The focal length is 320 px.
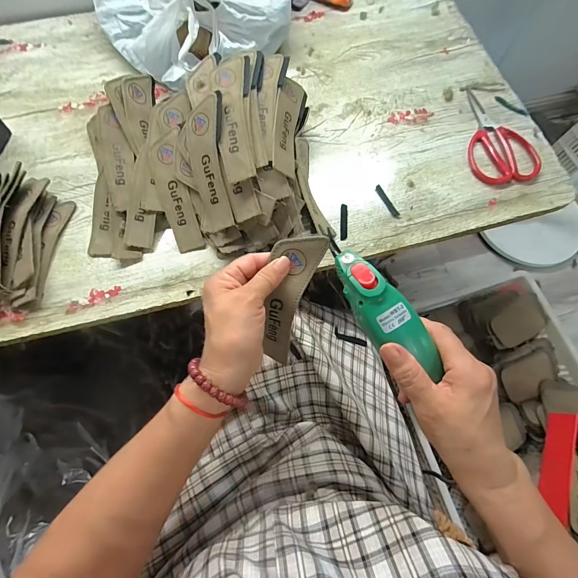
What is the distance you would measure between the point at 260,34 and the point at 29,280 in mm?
494

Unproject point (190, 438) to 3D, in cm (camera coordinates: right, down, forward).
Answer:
(-7.8, 11.8, 24.8)

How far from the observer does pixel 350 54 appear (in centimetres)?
56.4

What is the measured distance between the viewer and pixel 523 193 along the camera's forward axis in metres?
0.460

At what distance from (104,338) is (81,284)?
1.441 ft

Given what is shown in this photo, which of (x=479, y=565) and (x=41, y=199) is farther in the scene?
(x=41, y=199)

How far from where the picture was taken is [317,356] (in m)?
0.393

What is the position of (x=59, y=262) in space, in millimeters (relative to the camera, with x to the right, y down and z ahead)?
(-307, -35, 421)

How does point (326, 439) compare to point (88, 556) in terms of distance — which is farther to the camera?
point (326, 439)

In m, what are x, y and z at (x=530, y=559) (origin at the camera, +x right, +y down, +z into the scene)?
(0.168, 0.189, 0.220)

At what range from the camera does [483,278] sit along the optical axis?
969 mm

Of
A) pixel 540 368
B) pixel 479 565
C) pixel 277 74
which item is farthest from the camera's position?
pixel 540 368

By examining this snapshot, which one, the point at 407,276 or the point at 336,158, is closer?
the point at 336,158

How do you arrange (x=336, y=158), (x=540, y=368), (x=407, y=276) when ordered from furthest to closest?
1. (x=407, y=276)
2. (x=540, y=368)
3. (x=336, y=158)

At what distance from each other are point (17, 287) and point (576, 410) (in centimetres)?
104.7

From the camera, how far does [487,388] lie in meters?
0.228

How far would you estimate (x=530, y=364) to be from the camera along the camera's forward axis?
72.1cm

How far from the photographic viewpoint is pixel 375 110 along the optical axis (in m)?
0.519

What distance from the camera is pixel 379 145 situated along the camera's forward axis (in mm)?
492

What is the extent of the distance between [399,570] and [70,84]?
775mm

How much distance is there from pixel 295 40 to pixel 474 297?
2.367 feet

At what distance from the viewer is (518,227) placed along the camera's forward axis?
1.026 metres

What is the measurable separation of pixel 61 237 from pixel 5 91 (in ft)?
1.055
